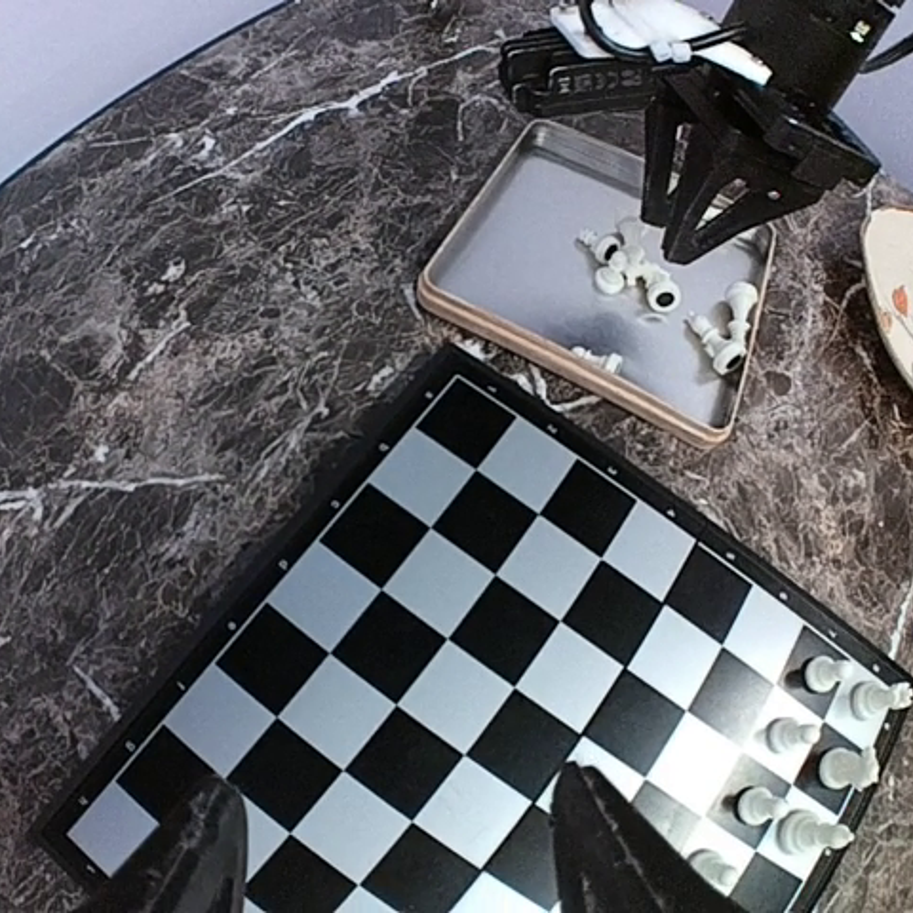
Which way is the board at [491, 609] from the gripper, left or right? right
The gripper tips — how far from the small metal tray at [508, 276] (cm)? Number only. 28.4
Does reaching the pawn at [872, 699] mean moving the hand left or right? right
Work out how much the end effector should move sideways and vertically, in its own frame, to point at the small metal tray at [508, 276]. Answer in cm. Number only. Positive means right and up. (6.0, 4.1)
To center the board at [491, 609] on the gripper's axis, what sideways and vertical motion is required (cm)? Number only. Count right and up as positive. (3.8, -6.5)
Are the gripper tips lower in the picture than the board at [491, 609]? yes
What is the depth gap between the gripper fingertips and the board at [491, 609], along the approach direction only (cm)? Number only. 13.7
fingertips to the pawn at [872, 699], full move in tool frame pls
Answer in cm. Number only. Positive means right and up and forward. (20.7, -9.5, 9.3)
